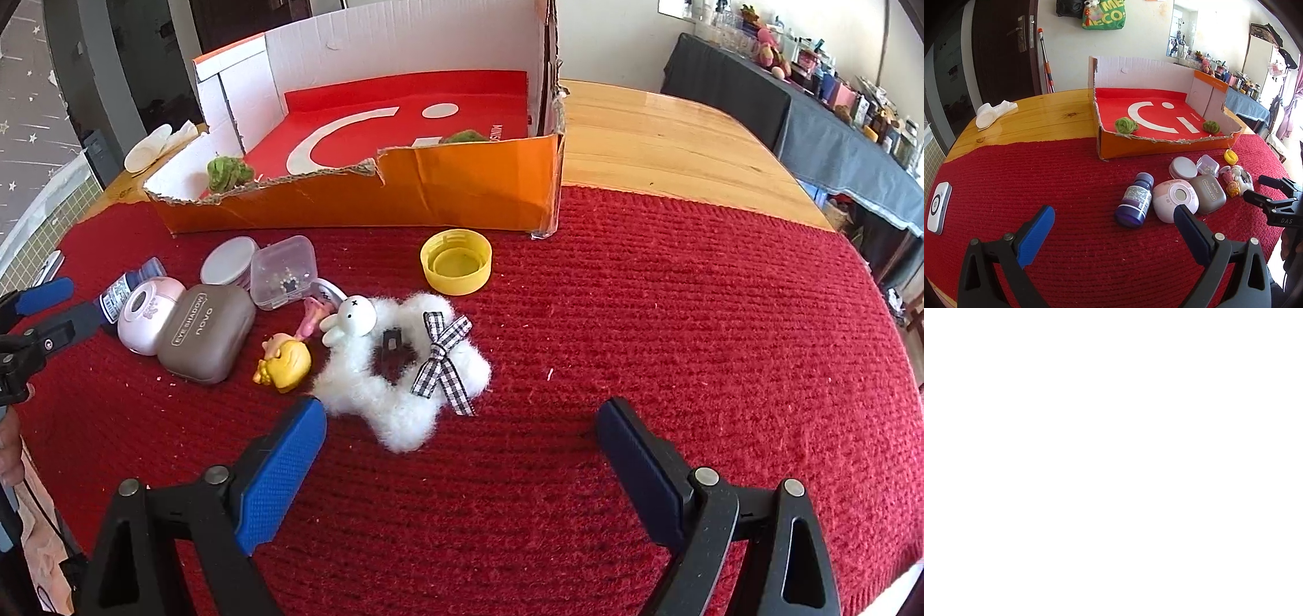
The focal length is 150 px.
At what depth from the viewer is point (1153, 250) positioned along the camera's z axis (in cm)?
11.1

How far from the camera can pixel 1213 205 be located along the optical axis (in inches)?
4.96

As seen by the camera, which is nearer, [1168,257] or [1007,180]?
[1168,257]

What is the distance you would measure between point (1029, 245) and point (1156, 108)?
1.041 feet

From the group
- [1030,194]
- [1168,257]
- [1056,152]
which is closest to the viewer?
[1168,257]

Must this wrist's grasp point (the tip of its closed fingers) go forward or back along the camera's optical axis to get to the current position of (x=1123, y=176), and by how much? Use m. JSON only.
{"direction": "forward", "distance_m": 0.034}

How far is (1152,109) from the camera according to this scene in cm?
28.6

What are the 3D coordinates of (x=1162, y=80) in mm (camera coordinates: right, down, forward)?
(123, -212, 307)

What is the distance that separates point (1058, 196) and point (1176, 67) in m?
0.383

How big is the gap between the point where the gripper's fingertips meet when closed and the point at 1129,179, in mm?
41

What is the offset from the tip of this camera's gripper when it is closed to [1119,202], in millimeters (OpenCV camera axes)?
(6, 4, 13)

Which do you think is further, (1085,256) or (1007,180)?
(1007,180)

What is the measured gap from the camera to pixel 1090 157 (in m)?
0.183

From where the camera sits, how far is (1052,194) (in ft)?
0.469

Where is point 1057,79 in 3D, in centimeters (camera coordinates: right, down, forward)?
(-46.6, -70.4, 99.5)

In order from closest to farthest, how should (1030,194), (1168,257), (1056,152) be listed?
(1168,257), (1030,194), (1056,152)

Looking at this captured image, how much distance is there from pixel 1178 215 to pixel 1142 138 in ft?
0.288

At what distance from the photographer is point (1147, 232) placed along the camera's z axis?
122 millimetres

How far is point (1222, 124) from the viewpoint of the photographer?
235 millimetres

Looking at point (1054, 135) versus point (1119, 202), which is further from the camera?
point (1054, 135)

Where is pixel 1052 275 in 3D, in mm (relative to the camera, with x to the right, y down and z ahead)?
(-53, 97, 89)

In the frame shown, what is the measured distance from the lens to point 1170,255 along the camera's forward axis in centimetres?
10.6

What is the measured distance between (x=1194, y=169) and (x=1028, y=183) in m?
0.206

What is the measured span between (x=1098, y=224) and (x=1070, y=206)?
34mm

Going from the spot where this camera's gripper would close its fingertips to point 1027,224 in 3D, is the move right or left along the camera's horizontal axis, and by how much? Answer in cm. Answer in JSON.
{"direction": "left", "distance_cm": 5.3}

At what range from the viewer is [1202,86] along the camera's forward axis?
0.846ft

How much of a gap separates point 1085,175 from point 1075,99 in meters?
0.239
